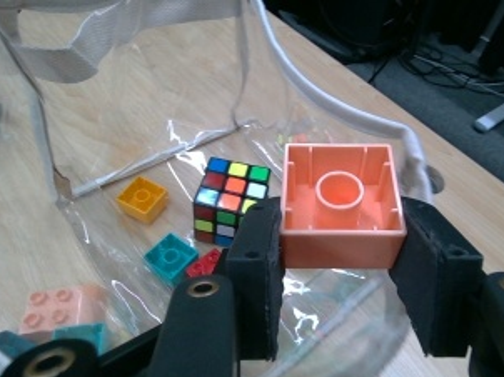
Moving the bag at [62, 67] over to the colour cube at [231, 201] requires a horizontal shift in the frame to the right.
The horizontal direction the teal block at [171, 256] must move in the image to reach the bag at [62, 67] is left.
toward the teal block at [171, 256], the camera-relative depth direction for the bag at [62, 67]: farther
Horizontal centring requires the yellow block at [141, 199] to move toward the right.
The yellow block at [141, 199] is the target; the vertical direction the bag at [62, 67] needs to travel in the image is down.
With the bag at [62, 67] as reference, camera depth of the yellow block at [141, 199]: farther.
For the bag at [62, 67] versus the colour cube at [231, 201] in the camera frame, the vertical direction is up.
